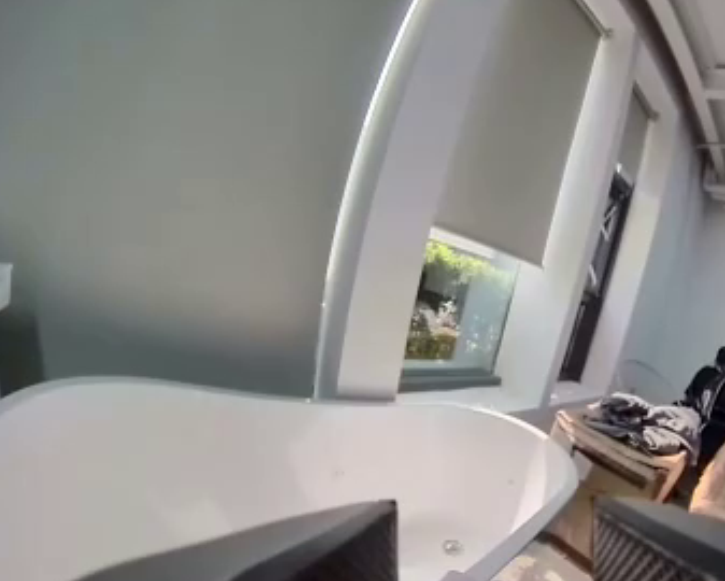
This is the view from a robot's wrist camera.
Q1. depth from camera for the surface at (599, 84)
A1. approximately 127.5 cm

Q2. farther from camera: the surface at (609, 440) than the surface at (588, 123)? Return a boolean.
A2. false

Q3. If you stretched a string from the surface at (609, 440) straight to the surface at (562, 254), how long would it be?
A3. approximately 90.5 cm

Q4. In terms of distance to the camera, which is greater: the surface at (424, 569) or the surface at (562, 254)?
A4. the surface at (562, 254)

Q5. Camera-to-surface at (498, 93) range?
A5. approximately 113.6 cm

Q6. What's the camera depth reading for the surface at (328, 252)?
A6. approximately 103.6 cm

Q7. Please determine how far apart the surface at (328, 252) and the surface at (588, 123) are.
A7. approximately 141.7 cm

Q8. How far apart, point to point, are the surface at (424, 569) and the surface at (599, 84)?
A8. approximately 226.0 cm

